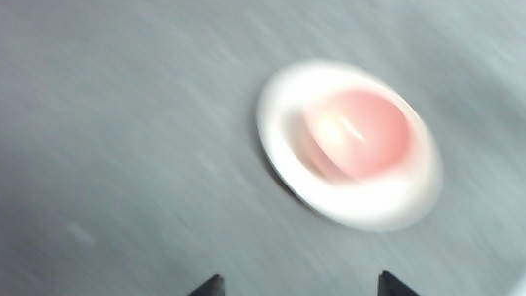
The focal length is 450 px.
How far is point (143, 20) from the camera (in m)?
0.50
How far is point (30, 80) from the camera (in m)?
0.41
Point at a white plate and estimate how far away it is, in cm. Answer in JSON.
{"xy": [390, 200], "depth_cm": 47.9}
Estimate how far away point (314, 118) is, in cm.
47.9
